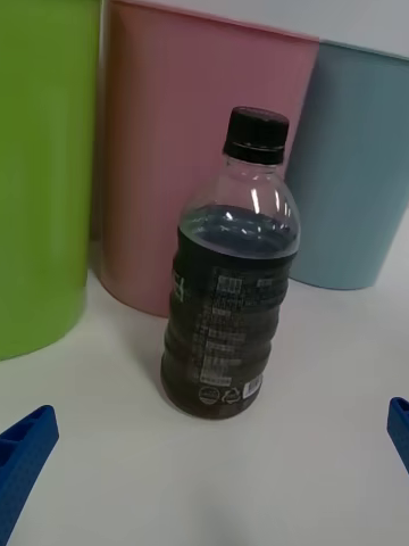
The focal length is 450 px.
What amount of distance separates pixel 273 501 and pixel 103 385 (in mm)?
132

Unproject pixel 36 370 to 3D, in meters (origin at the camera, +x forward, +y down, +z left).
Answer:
(0.302, 0.065, 0.112)

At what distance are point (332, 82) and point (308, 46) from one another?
8.8cm

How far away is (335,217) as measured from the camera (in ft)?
1.395

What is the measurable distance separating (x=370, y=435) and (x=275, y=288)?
129 millimetres

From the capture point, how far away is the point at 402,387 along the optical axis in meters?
0.336

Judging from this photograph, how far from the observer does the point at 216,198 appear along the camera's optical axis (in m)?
0.233

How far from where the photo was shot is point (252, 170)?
0.732 ft

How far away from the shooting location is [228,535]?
0.213 metres

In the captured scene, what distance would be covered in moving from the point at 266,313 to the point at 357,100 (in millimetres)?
230

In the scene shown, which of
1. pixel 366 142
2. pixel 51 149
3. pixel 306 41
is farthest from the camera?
pixel 366 142

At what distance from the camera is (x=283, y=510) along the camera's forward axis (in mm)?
228

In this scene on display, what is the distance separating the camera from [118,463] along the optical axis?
0.802 ft

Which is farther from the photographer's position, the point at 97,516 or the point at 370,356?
the point at 370,356

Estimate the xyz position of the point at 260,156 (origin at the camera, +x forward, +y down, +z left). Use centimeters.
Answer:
(21.8, -5.6, -2.7)

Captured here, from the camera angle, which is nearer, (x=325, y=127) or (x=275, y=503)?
(x=275, y=503)

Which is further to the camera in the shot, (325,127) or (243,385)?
(325,127)

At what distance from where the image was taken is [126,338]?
34.7 cm

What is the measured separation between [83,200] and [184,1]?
0.765 ft

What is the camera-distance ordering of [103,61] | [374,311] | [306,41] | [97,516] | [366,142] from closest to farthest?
1. [97,516]
2. [306,41]
3. [103,61]
4. [366,142]
5. [374,311]

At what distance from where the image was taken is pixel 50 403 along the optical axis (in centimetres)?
27.8

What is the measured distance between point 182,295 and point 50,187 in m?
0.102

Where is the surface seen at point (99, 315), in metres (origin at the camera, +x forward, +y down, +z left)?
(0.367, 0.035, 0.085)
